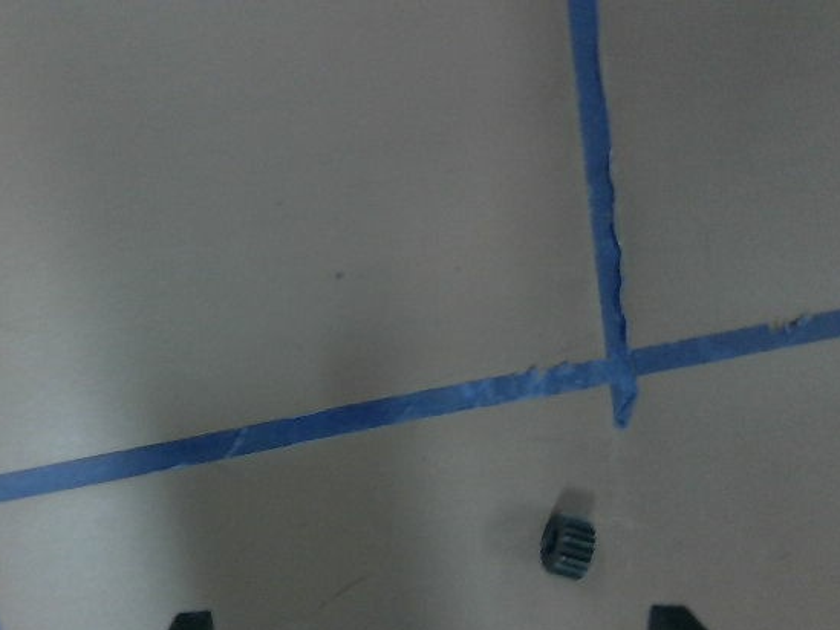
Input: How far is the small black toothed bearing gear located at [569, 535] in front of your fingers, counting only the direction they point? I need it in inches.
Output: Something like 3.7 in.
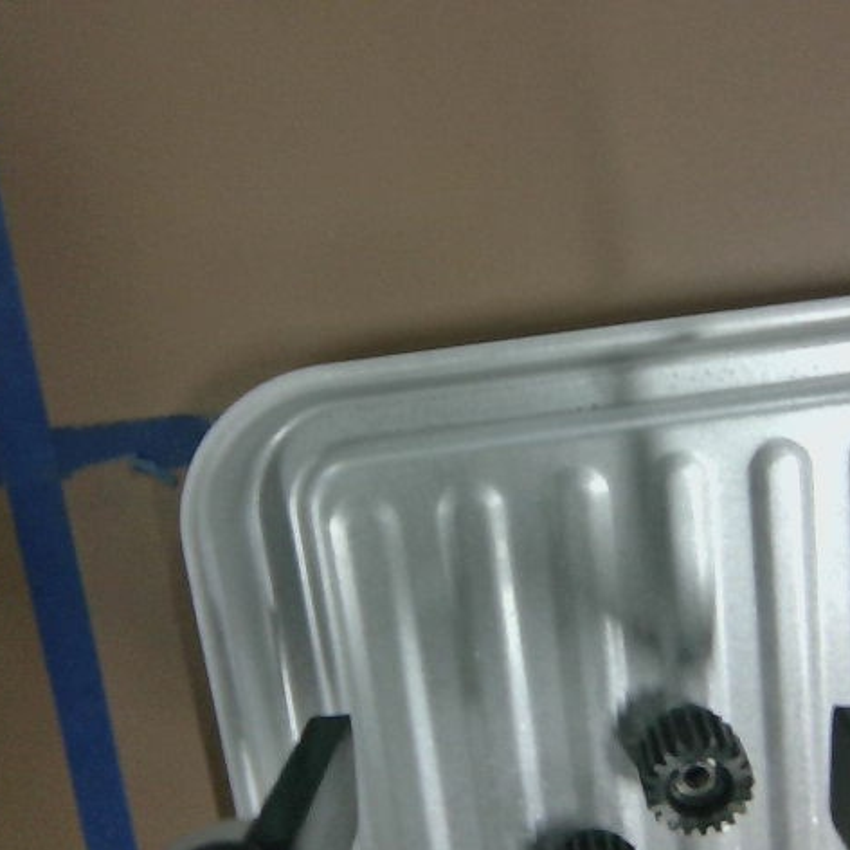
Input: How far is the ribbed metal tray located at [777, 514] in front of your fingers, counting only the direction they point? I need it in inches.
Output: Something like 0.4 in.
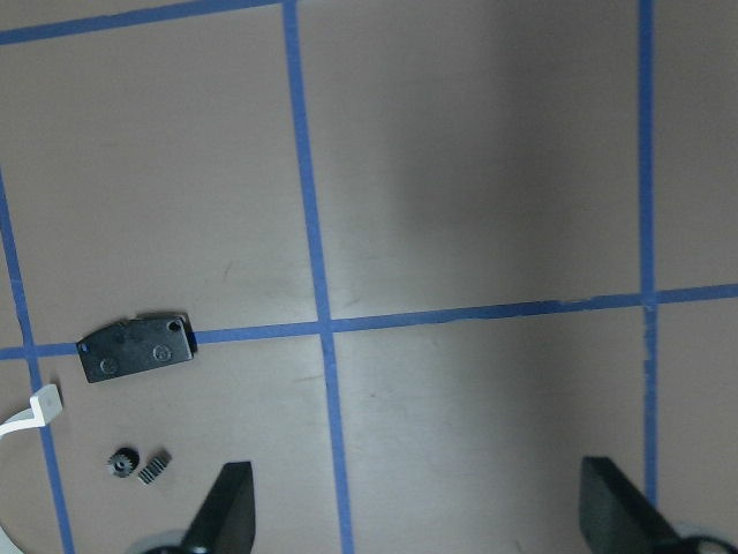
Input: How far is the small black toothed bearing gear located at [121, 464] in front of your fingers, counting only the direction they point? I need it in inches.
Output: Something like 10.2 in.
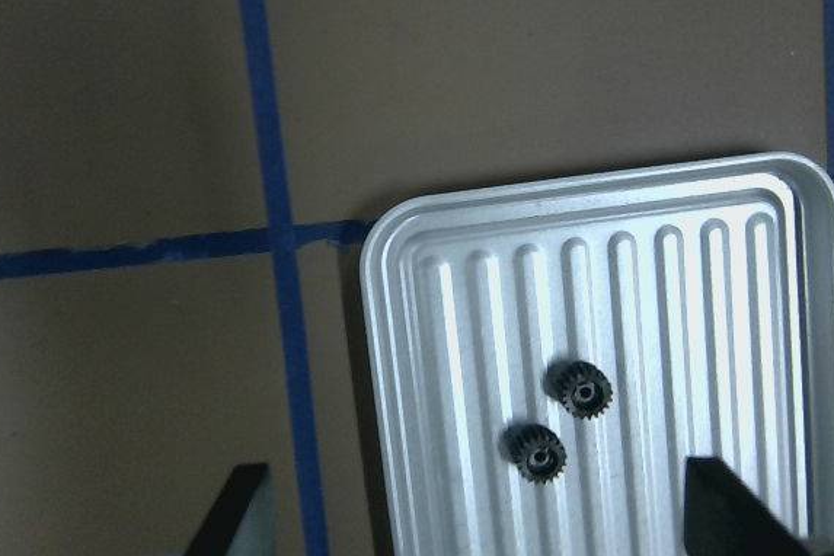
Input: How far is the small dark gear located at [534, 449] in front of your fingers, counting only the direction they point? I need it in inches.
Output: Something like 4.8 in.
